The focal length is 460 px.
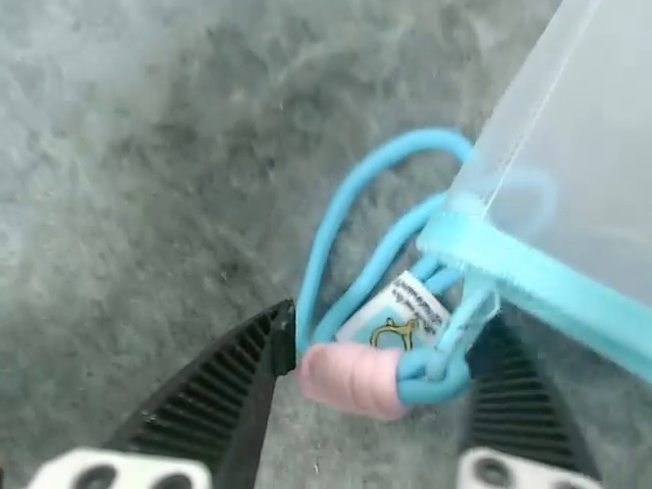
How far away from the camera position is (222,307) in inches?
5.79

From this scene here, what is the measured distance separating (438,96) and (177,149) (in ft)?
0.280

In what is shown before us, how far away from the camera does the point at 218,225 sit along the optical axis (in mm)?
149

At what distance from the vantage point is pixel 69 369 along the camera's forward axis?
15.2cm

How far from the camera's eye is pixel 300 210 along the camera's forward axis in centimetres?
14.6

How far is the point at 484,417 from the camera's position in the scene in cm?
9.1

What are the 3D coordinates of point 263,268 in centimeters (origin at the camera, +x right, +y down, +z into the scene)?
(-2.3, 0.7, 14.6)

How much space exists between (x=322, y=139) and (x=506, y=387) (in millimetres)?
90

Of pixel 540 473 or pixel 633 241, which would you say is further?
pixel 633 241

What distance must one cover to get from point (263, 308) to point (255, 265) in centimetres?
1.4

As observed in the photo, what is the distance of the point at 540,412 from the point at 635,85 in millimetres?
106

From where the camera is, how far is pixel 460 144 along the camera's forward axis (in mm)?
142

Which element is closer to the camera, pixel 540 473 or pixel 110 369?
pixel 540 473

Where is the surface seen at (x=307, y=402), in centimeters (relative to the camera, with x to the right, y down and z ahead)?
(-0.9, 4.8, 14.1)

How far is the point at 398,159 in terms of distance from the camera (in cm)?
14.3

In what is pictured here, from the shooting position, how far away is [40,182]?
156 mm

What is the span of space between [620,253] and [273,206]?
10.6cm

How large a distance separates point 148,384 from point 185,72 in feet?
0.335

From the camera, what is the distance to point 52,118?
156 mm

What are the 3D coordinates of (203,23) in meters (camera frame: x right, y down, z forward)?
(-0.043, -0.072, 0.150)

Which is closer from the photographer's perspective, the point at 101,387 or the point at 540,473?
the point at 540,473
